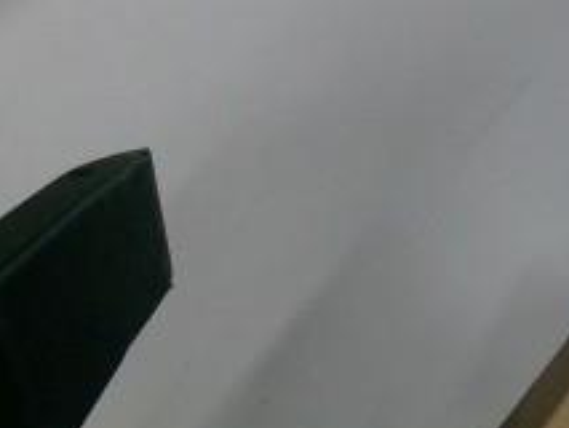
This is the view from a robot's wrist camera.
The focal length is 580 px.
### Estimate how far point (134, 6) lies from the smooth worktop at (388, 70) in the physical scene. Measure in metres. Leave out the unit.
0.087

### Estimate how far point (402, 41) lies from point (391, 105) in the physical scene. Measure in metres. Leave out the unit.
0.021

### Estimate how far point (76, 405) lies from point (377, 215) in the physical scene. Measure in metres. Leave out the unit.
0.075

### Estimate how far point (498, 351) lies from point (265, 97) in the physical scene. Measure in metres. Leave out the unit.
0.089

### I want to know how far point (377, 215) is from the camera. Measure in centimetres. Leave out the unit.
13.4

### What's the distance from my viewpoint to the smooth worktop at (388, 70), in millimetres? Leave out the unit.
151

